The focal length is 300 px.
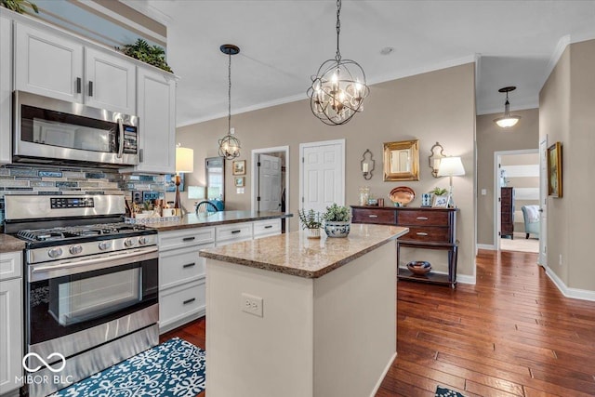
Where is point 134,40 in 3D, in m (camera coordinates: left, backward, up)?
(1.57, -2.89, 1.52)

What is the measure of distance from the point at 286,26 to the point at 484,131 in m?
5.14

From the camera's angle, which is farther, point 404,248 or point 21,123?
point 404,248

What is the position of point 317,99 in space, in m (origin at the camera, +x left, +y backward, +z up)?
(-0.16, -2.41, 0.79)

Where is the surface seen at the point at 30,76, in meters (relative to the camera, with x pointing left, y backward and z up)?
(1.85, -2.07, 0.84)

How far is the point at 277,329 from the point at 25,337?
5.15 ft

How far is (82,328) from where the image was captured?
1946mm

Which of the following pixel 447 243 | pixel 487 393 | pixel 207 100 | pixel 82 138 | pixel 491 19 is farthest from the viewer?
pixel 207 100

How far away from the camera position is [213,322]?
4.94 ft

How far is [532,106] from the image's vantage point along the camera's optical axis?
19.3ft

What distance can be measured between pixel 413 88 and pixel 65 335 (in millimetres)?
4705

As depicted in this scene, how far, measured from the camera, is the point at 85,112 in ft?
7.54

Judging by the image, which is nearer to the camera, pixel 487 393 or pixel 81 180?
pixel 487 393

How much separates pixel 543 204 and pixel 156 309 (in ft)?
18.8

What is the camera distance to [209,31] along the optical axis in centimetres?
340

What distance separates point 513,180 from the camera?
8469 millimetres

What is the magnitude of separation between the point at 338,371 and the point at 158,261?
1.70m

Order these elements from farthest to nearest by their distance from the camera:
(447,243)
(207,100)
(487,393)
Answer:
(207,100) > (447,243) > (487,393)

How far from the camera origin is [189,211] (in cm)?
741

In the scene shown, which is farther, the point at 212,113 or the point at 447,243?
the point at 212,113

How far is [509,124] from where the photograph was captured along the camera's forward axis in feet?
17.6

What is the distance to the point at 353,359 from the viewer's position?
1545 millimetres

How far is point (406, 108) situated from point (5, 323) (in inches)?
186
